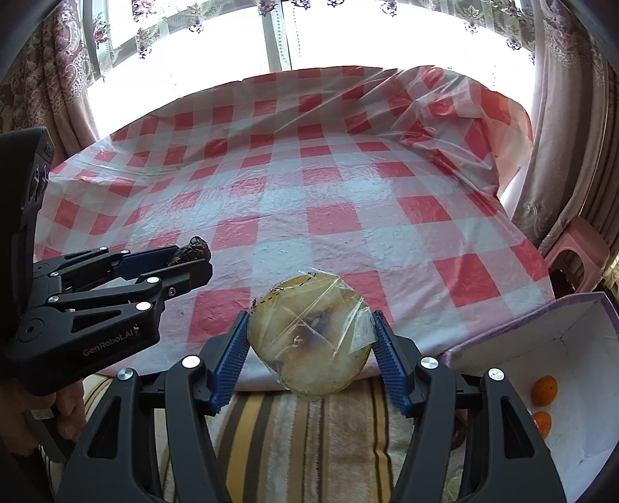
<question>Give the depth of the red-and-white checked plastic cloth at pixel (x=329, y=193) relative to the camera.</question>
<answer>30.1 centimeters</answer>
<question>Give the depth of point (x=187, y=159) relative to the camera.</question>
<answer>47.9 centimeters</answer>
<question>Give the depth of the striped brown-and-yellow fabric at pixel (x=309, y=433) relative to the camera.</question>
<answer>11.8 centimeters</answer>
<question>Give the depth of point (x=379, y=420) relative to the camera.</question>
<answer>13.1 centimeters</answer>
